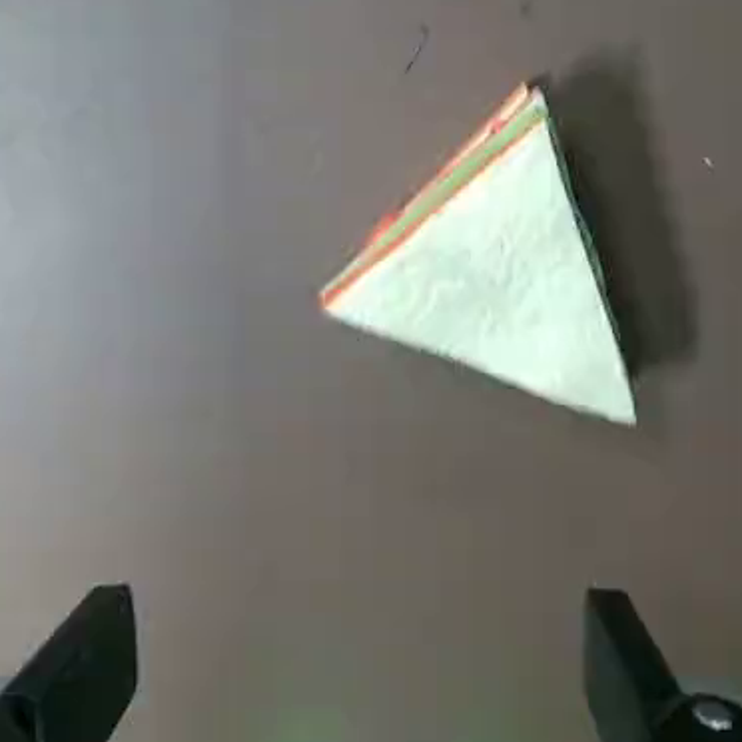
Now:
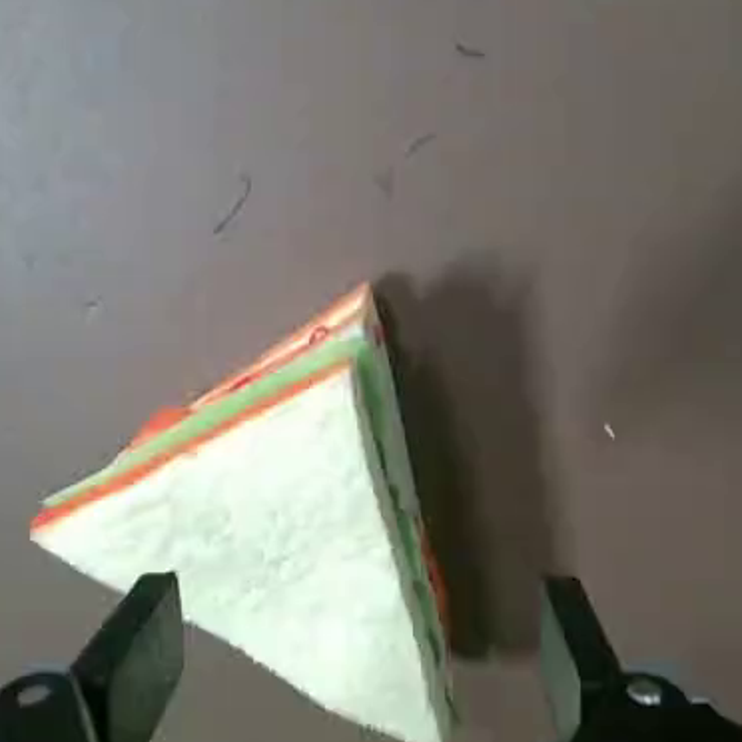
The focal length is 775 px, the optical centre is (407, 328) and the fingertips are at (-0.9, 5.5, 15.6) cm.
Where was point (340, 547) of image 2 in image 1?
[549, 260]
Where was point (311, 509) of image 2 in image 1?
[528, 234]
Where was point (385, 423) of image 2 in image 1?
[564, 168]
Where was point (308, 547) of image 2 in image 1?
[526, 266]
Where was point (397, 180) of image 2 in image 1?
[535, 3]
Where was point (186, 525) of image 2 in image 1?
[440, 269]
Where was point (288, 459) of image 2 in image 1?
[509, 197]
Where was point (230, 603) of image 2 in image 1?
[474, 327]
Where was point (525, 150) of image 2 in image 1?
out of view
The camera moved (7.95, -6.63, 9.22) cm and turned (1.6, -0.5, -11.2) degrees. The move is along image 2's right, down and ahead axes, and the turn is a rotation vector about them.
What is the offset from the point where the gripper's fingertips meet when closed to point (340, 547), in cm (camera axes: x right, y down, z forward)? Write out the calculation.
In image 1: (549, 260)
Lens distortion: small
Without the rotation = (549, 260) rotated by (-1.6, 0.5, 11.2) degrees = (564, 311)
Disparity in y = 311 − 547 = -236 px
Pixels from centre = 311 − 328 = -17 px
Depth = (focal length × move down − pixels from centre × move ahead) / disparity = (775 × (-6.63) − (-17) × 9.22) / (-236) = (-5138.25 − (-156.74)) / (-236) = -4981.51 / (-236) = 21.1 cm
Right of the camera = (x − centre x) × depth / focal length = (340 − 407) × 21.1 / 775 = -1.8 cm
Down from the camera = (y − centre y) × depth / focal length = (547 − 328) × 21.1 / 775 = 6.0 cm
Offset = (right, down, depth) − fingertips = (-1.8, 6.0, 21.1) − (-0.9, 5.5, 15.6) = (-0.9, 0.5, 5.5) cm
Between the fingers? no
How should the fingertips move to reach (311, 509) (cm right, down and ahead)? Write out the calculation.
In image 1: (528, 234)
Lens distortion: small
Without the rotation = (528, 234) rotated by (-1.6, 0.5, 11.2) degrees = (548, 282)
Disparity in x = 548 − 311 = 237 px
Pixels from centre = 548 − 407 = 141 px
Depth = (focal length × move right − pixels from centre × move ahead) / disparity = (775 × 7.95 − 141 × 9.22) / 237 = (6161.25 − 1300.02) / 237 = 4861.23 / 237 = 20.5 cm
Right of the camera = (x − centre x) × depth / focal length = (311 − 407) × 20.5 / 775 = -2.5 cm
Down from the camera = (y − centre y) × depth / focal length = (509 − 328) × 20.5 / 775 = 4.8 cm
Offset = (right, down, depth) − fingertips = (-2.5, 4.8, 20.5) − (-0.9, 5.5, 15.6) = (-1.6, -0.7, 4.9) cm
Between the fingers? no
